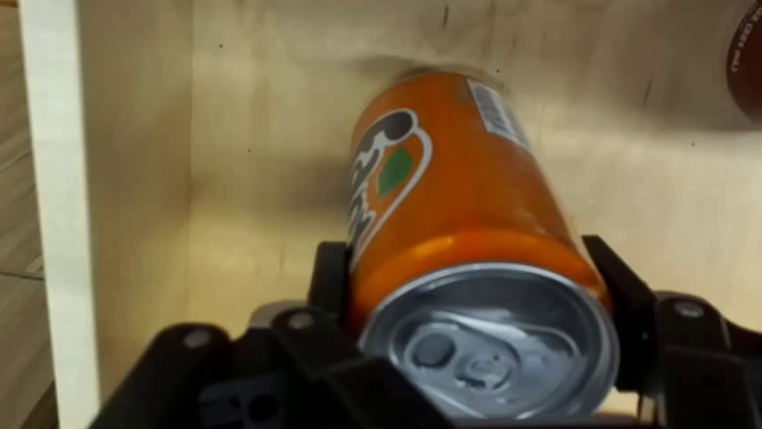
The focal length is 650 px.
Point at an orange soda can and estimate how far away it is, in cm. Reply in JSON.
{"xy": [478, 291], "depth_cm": 12.7}
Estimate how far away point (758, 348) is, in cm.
12.1
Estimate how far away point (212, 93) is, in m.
0.245
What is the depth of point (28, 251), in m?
0.355
